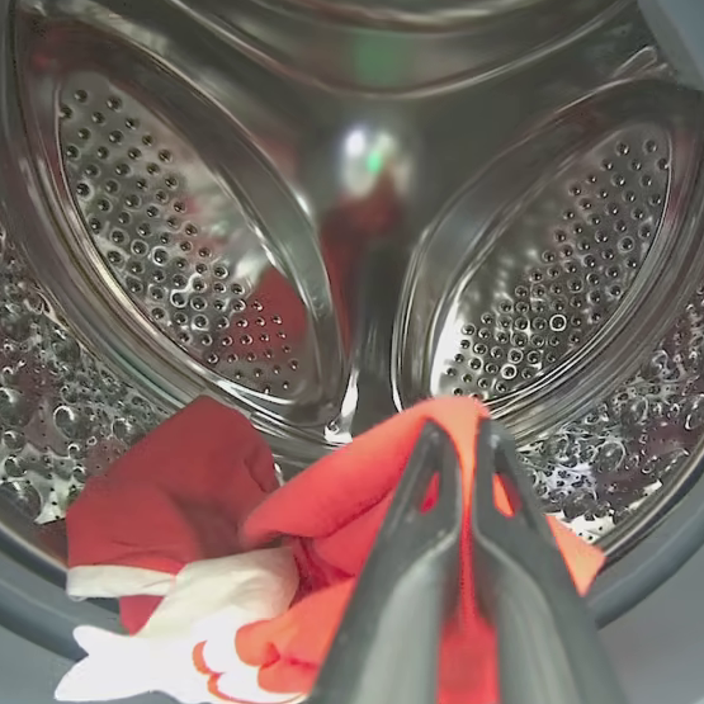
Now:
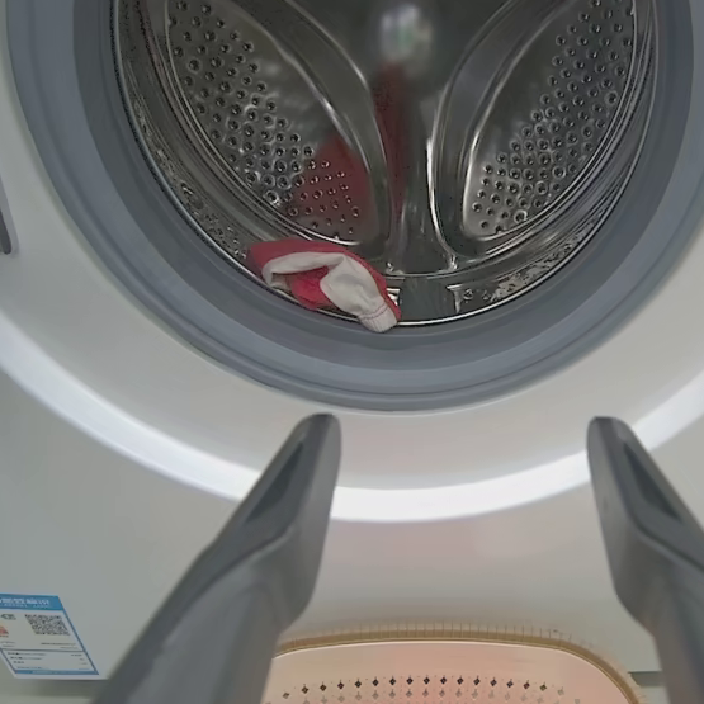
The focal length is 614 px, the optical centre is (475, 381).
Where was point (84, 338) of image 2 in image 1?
out of view
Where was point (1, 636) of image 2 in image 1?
out of view
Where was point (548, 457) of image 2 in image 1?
out of view
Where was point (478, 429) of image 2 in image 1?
out of view
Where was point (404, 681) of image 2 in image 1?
out of view
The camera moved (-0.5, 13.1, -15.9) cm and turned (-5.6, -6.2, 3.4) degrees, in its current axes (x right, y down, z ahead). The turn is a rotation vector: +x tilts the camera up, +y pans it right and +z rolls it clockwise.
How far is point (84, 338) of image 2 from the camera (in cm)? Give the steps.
Match in image 1: out of view, so can't triangulate
Estimated depth: about 31.4 cm
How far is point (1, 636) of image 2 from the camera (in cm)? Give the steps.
Match in image 1: out of view, so can't triangulate
Estimated depth: about 41.8 cm
